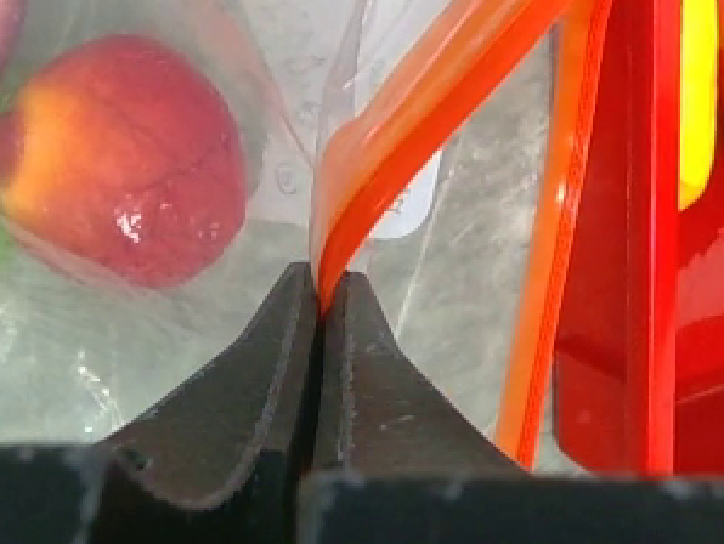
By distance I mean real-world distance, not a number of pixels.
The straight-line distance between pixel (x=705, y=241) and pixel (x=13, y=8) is 34 cm.
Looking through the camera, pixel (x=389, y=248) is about 37 cm away.
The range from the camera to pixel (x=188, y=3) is 31 cm.
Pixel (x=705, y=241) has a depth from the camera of 46 cm.
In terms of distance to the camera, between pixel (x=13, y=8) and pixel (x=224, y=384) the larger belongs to pixel (x=13, y=8).
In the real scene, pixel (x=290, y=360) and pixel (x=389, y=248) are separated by 27 cm, point to point.
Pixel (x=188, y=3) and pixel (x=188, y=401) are 24 cm apart.
